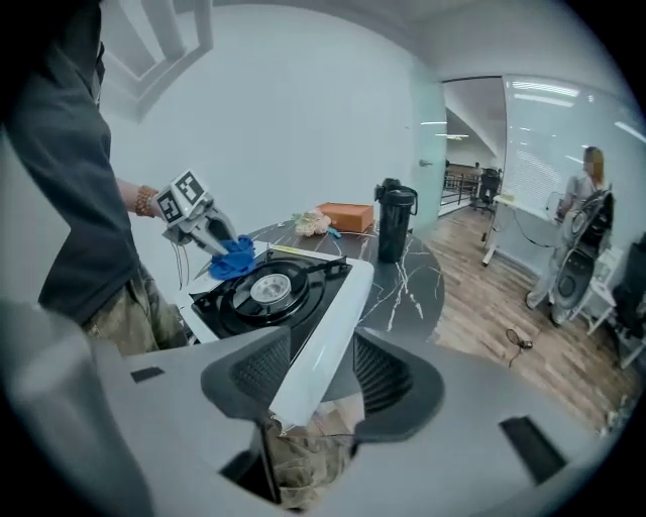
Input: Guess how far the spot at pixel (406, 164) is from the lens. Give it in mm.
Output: Approximately 1496 mm.
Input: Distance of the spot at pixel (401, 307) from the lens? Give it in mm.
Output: Approximately 279 mm.
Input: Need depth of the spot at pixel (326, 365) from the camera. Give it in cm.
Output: Approximately 15 cm.
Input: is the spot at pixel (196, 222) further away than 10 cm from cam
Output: Yes.
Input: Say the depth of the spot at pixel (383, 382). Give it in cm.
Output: Approximately 7 cm.
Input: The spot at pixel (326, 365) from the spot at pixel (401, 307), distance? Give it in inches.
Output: Approximately 8 in.
